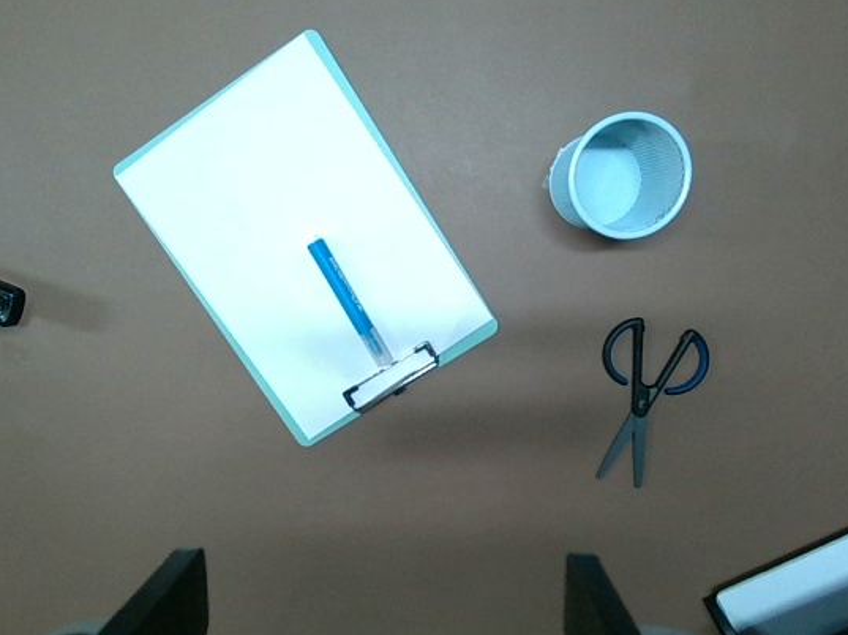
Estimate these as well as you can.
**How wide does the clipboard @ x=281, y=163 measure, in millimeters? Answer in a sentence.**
My estimate is 222 mm.

